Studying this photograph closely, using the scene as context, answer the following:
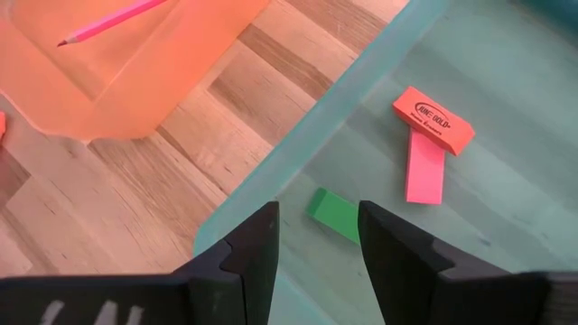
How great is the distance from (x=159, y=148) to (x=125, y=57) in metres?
0.078

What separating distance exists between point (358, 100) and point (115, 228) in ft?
0.636

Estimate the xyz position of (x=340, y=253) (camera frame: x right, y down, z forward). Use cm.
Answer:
(2.9, 5.9, 19.0)

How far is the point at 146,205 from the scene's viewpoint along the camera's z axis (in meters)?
0.207

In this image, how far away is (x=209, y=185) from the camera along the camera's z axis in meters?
0.204

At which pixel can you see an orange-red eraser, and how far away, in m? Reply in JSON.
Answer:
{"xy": [433, 119], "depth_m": 0.181}

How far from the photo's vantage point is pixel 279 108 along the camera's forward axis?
8.10 inches

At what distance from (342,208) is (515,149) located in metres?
0.118

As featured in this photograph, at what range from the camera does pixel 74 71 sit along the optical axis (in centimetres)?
22.5

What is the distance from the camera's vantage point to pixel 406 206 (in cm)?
19.0

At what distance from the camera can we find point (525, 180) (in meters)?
0.184

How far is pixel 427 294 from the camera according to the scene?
61mm

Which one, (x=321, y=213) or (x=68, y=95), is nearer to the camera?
(x=321, y=213)

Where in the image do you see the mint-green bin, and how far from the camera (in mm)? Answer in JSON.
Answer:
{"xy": [298, 154], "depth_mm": 199}

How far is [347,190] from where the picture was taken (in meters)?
0.194

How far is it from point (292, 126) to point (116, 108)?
4.21 inches

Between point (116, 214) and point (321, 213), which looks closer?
point (321, 213)

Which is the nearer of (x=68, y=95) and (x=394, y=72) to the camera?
(x=394, y=72)

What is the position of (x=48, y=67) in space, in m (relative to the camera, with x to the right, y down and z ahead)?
(-0.194, -0.076, 0.228)
